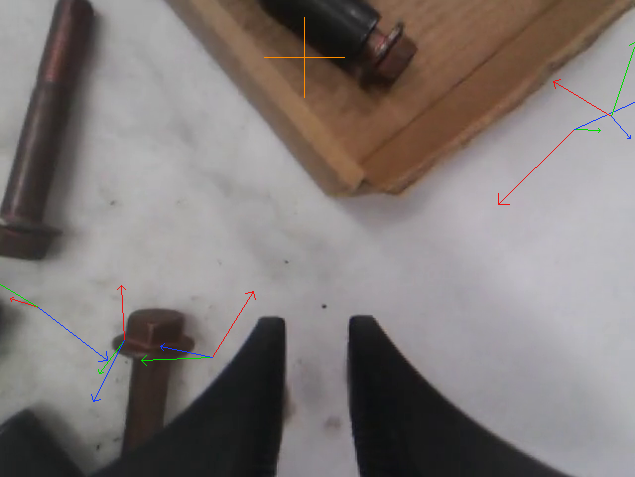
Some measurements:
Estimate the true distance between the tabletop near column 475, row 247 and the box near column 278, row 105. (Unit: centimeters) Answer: 8.5 centimetres
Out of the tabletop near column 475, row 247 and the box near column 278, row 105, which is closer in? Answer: the box
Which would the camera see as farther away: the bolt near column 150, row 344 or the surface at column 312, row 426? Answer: the surface at column 312, row 426
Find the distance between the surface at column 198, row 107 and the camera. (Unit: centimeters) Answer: 14.5 centimetres
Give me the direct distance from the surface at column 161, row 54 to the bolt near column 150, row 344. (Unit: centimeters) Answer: 8.2 centimetres
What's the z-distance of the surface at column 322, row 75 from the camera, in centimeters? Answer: 15.1 centimetres
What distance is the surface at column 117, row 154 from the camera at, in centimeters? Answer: 14.0 centimetres
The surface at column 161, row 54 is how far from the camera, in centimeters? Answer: 14.4 centimetres
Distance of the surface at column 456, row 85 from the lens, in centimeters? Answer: 15.8 centimetres
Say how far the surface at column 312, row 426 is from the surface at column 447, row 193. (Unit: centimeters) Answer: 8.4 centimetres
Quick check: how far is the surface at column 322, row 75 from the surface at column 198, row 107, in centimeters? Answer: 3.9 centimetres
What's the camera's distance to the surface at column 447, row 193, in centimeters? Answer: 15.8 centimetres
